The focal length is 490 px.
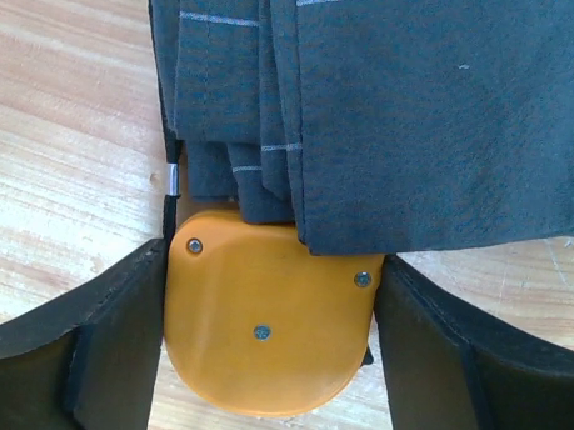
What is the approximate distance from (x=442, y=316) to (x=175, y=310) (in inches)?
2.87

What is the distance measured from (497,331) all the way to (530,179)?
0.171 ft

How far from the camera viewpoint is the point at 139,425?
117 mm

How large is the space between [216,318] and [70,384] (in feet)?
0.194

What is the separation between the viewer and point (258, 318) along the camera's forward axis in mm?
134

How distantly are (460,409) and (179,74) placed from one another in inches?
3.79

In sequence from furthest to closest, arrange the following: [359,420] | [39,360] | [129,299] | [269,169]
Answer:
1. [359,420]
2. [269,169]
3. [129,299]
4. [39,360]

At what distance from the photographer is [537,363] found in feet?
0.223

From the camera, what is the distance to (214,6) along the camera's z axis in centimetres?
11.8

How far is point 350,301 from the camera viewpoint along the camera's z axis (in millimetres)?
134

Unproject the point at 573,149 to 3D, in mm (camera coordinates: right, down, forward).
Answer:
(71, -16, 121)

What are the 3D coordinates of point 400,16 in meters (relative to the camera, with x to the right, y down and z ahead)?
(0.028, -0.048, 0.117)

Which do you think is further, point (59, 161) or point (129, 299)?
point (59, 161)

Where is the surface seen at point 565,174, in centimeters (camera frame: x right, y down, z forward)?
(6.9, -1.0, 12.2)

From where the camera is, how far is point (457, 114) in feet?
0.393

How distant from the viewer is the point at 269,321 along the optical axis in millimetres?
134

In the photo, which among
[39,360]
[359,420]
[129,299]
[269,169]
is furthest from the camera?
[359,420]

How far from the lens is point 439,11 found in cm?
11.7

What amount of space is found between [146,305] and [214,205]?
0.128 feet

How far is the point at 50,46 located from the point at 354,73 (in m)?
0.088

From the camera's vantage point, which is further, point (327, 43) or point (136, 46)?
point (136, 46)

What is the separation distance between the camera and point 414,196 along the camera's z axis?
0.399 feet

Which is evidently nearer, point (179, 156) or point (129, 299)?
point (129, 299)
